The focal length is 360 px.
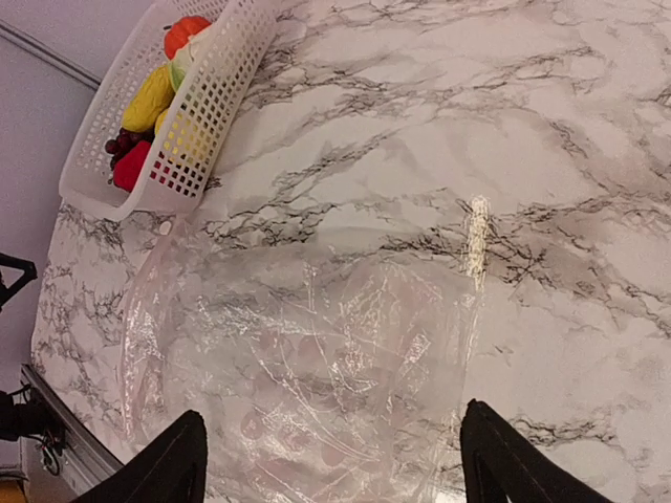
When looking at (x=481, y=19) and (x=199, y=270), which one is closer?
(x=481, y=19)

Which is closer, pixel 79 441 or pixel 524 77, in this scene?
pixel 524 77

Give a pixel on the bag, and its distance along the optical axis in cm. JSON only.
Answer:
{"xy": [315, 356], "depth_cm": 28.8}

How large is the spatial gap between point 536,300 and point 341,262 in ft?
0.512

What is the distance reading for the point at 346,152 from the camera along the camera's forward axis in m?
0.321

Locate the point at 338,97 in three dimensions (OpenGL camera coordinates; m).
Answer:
(0.011, 0.152, -0.343)

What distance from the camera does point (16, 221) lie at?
2.032 ft

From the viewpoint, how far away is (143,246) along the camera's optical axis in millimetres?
440

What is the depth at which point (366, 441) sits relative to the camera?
0.820ft

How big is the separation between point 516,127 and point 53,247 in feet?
2.730

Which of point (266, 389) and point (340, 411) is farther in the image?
point (266, 389)

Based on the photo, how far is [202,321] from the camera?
0.355 meters

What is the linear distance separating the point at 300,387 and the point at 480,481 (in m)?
0.222

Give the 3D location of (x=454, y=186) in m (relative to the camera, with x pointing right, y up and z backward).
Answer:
(0.100, 0.049, -0.267)

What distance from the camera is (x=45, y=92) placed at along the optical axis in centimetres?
65.1

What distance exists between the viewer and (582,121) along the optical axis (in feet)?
0.740

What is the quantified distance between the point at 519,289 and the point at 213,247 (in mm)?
295

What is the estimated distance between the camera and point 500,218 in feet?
0.803
